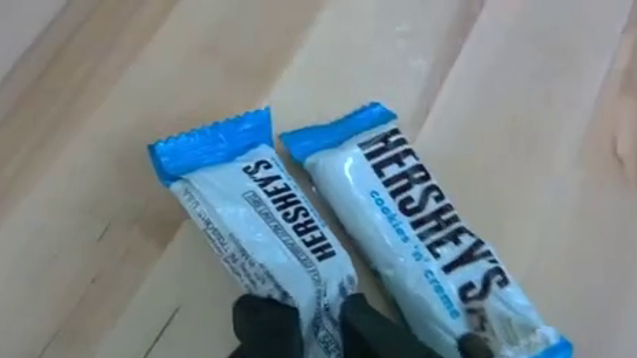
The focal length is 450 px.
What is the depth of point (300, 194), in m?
0.100
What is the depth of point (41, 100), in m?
0.118
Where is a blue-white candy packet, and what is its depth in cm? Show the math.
Location: (470, 314)
Edges: (386, 287), (466, 225)
Apparent size = √((466 − 386)² + (287 − 225)²) = 101 px
Actual size ≈ 2.2 cm
Depth = focal length × actual size / apparent size = 450 × 2.2 / 101 = 9.8 cm
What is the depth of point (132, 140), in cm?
11.5
